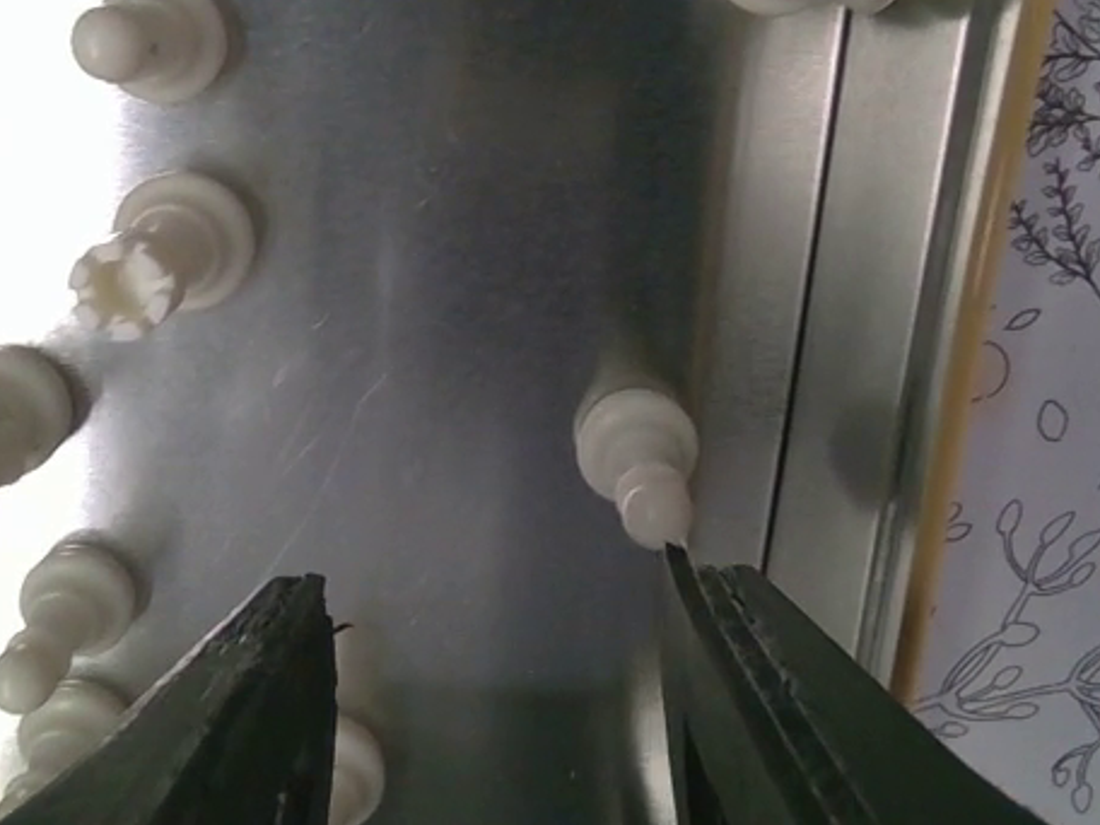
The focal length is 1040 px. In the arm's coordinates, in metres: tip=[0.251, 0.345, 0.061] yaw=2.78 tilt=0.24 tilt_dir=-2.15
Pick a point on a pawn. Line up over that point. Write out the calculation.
Pawn: at (638, 459)
Spot straight below the gripper: (506, 440)
Gap right in the image ≈ 0.017 m
Gap up in the image ≈ 0.001 m
Image right, in the arm's axes = (cos(yaw), sin(yaw)) = (cos(2.78), sin(2.78)) = (-0.935, 0.354)
Image up, in the arm's axes = (-sin(yaw), cos(yaw)) = (-0.354, -0.935)
Move = gap right × image right + gap up × image up = 0.017 × (-0.935, 0.354) + 0.001 × (-0.354, -0.935) = (-0.016, 0.005) m
Goal = tip + move = (0.251, 0.345) + (-0.016, 0.005) = (0.235, 0.350) m
Distance to move = √((-0.016)² + 0.005²) = 0.017 m
Lined up before the move (within 0.02 m)? 0.017 < 0.02, so yes
